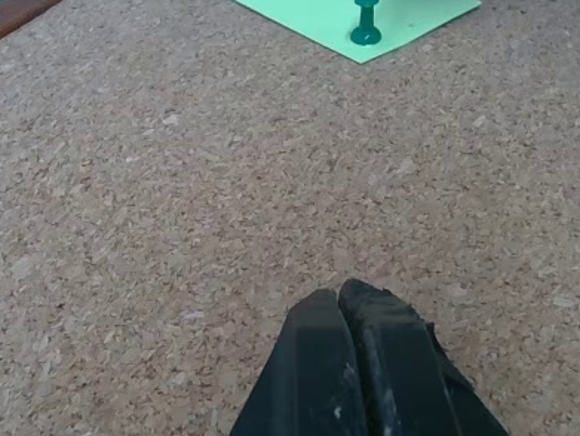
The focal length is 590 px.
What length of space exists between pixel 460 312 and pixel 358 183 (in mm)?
39

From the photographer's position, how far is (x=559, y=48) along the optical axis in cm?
16.3

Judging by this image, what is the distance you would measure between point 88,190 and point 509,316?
0.10 meters

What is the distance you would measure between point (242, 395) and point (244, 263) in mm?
29

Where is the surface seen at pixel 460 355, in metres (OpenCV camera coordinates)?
(0.030, 0.024, 0.099)

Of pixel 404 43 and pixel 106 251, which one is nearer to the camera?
pixel 106 251

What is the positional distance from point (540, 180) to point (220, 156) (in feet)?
0.24

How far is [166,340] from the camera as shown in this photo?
10.5 cm

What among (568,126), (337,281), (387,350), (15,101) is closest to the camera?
(387,350)

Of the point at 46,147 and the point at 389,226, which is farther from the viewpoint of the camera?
the point at 46,147

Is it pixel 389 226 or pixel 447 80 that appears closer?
pixel 389 226

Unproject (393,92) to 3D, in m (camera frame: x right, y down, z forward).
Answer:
(0.027, -0.032, 0.154)

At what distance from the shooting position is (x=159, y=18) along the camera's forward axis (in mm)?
191

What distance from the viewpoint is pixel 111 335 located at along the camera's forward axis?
10.7cm

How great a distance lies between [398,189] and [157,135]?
0.06 meters

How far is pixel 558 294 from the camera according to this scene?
0.11 metres

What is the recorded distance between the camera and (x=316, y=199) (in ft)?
0.42

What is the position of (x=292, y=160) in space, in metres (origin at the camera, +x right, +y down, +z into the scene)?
(0.001, -0.013, 0.138)

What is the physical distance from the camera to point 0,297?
11.5cm

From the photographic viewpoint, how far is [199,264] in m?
0.12

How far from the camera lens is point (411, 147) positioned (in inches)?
5.44

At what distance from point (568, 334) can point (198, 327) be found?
0.07 metres

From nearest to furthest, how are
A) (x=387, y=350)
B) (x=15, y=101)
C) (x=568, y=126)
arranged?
(x=387, y=350) < (x=568, y=126) < (x=15, y=101)
